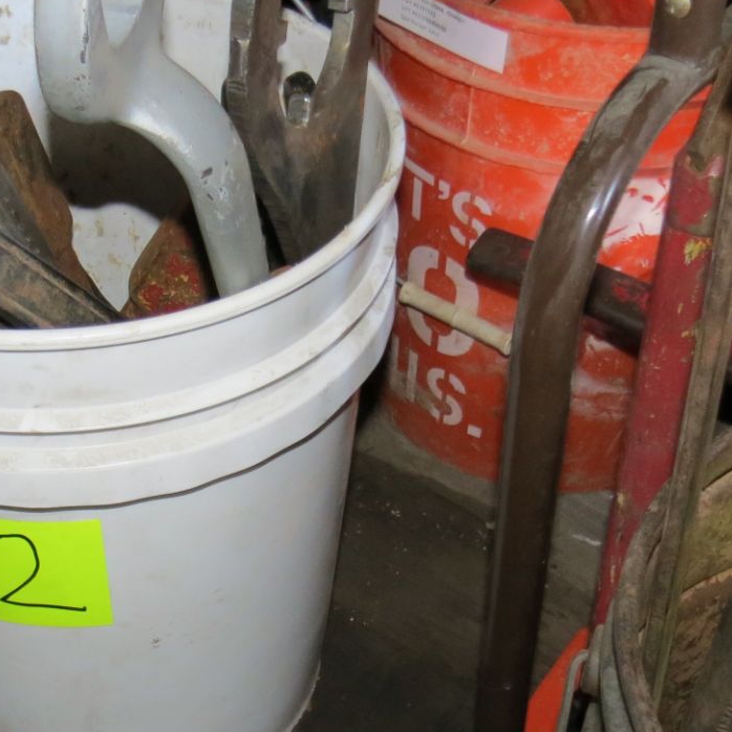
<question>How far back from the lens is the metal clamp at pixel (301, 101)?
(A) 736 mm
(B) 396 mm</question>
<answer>A</answer>
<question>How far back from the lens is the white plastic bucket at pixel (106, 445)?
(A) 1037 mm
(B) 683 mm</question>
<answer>B</answer>
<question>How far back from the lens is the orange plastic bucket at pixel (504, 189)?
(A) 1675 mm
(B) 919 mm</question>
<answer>B</answer>
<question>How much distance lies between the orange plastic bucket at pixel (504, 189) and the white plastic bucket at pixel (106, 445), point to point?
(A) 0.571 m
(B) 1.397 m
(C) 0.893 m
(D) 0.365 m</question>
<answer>D</answer>
